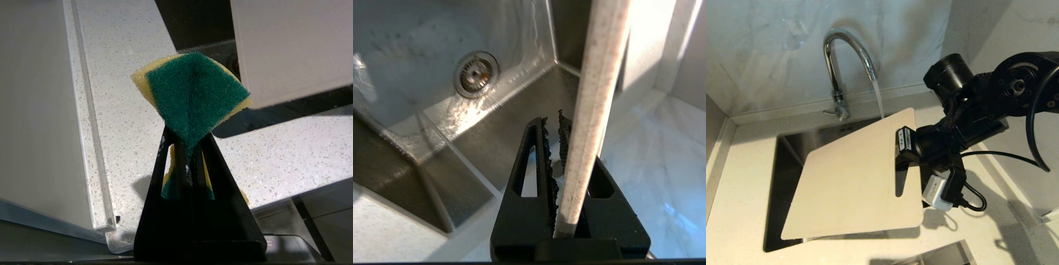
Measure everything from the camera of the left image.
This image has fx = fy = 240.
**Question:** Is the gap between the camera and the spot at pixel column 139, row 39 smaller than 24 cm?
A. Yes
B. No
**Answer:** B

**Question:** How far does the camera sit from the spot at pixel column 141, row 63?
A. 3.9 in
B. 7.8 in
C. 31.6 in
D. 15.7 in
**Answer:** D

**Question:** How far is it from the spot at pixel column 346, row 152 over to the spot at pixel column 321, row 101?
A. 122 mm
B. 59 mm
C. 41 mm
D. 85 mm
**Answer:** D

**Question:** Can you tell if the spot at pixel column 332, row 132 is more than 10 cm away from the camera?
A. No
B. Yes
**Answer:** B

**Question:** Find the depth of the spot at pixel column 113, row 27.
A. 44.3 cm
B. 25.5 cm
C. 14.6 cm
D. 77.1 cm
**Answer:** A

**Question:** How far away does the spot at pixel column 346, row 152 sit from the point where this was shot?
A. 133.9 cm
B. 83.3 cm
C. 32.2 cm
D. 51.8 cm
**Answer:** C

